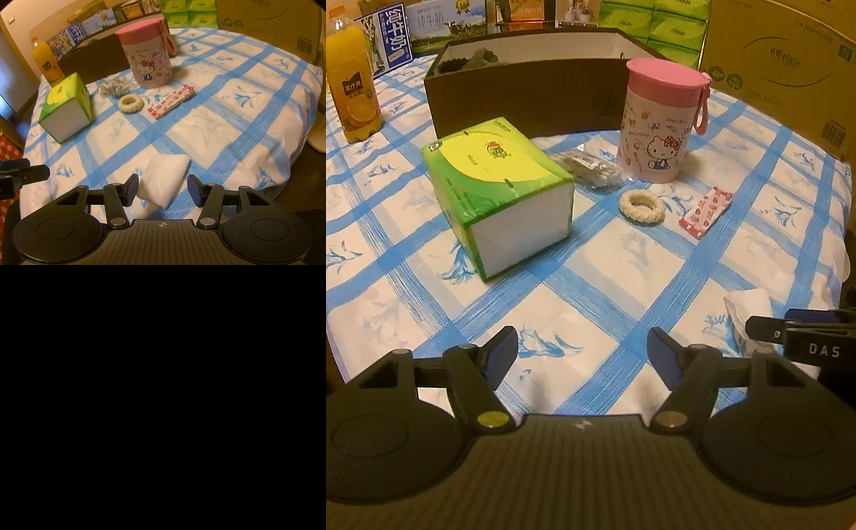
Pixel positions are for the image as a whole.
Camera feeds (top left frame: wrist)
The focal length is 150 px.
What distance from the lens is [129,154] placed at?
22.7 centimetres

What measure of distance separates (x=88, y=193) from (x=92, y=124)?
239 mm

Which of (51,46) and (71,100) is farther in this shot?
(51,46)

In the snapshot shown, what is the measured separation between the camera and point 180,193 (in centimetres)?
17.3

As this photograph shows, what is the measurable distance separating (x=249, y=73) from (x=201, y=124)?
7.33 inches

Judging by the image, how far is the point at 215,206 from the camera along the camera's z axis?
0.226ft

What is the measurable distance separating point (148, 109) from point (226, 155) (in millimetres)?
154

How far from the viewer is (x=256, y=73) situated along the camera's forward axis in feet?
0.870

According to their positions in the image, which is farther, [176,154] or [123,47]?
[123,47]

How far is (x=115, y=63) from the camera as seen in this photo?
0.371 metres

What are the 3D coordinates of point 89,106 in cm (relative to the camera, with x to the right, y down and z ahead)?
(-16.3, -7.8, 30.8)

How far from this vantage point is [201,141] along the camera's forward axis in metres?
0.209

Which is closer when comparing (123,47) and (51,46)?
(123,47)

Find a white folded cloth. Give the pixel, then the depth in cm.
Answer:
[163, 179], 17.4 cm

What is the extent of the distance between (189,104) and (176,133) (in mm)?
63

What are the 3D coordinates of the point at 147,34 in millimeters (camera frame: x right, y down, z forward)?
(-26, -186, 217)

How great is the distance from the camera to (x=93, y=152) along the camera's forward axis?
24.6cm

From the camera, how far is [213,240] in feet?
0.148
